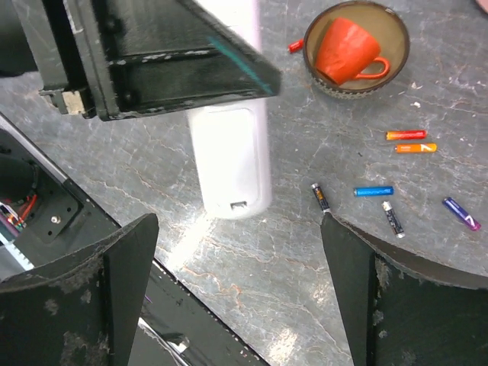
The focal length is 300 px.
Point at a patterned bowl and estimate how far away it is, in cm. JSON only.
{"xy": [377, 18], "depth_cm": 33.2}
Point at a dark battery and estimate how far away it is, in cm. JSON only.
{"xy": [393, 221], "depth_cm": 33.3}
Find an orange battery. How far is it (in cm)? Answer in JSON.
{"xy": [402, 148], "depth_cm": 34.5}
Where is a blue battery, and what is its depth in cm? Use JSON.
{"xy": [363, 191], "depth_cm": 34.3}
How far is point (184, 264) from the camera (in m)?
0.371
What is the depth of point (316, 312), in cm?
33.7
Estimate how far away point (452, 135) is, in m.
0.347
